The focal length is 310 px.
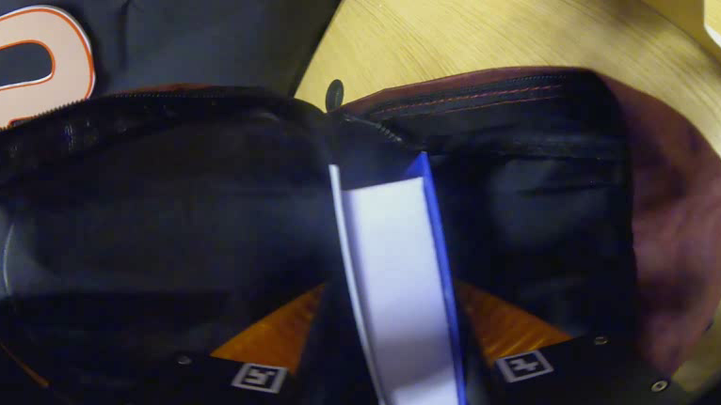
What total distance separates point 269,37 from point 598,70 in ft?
1.414

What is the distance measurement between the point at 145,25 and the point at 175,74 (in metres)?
0.121

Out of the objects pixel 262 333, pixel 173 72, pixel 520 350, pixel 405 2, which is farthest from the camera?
pixel 173 72

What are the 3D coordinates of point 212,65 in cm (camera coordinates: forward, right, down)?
(38.4, -23.5, -23.3)

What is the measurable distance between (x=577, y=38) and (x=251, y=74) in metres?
0.472

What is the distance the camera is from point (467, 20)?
20.9cm

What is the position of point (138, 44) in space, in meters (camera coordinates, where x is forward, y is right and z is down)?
(0.279, -0.316, -0.232)

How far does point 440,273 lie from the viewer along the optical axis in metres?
0.116

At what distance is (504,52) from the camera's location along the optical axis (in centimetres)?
18.8

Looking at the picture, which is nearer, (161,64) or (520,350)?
(520,350)

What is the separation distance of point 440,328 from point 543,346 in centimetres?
4.5

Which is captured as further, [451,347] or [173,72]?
[173,72]

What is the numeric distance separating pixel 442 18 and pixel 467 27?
0.036m

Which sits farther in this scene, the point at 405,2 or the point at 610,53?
the point at 405,2

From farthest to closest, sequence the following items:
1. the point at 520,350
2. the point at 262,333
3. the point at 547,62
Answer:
the point at 547,62, the point at 262,333, the point at 520,350

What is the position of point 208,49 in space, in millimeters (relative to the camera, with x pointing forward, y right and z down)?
(350, -229, -246)

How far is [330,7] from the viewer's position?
1.253ft

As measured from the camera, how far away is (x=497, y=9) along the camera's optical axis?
0.181m

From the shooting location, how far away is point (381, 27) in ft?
1.020

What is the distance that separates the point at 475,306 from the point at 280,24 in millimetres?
462

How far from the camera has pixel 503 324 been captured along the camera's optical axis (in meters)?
0.096

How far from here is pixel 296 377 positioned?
7.6cm

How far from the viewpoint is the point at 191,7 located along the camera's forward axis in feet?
0.871
